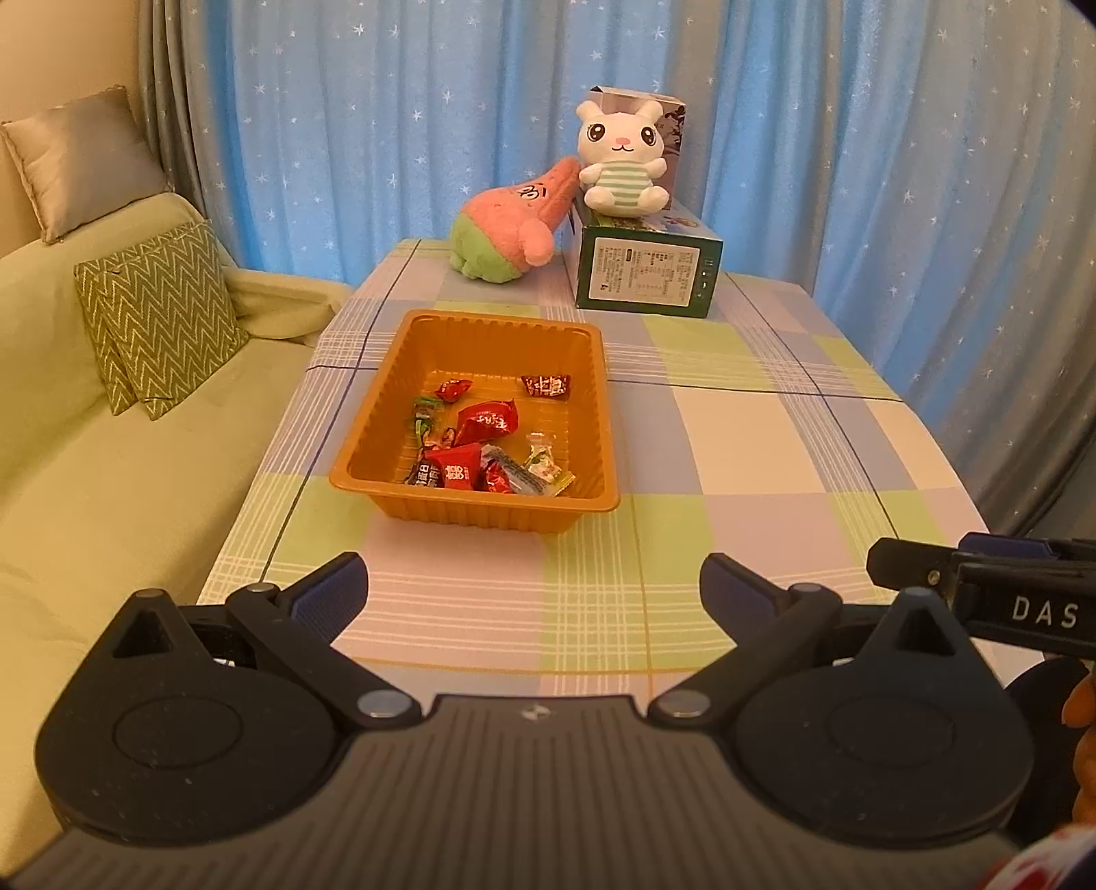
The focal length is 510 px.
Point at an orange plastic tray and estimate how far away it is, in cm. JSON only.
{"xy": [488, 350], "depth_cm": 57.1}
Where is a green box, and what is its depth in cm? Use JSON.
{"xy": [656, 263], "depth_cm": 68.8}
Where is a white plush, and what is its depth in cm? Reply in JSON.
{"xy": [618, 146], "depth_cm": 62.6}
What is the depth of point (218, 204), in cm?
118.0
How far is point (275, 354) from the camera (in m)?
1.190
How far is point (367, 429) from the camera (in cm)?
41.1
